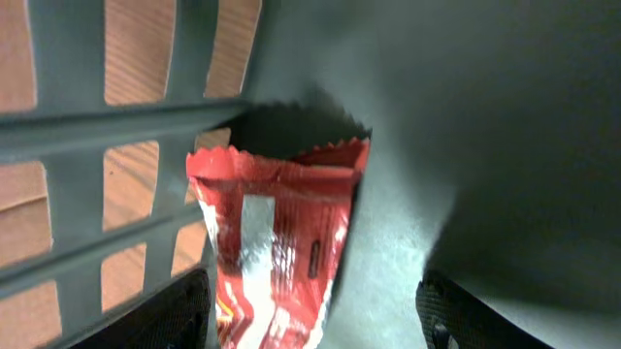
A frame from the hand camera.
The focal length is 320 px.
You point straight at the red-orange foil packet near 275,202 after moving 0.4 inches to the left and 1.0 inches up.
To be level with the red-orange foil packet near 275,202, the gripper must still advance 0.4 inches.
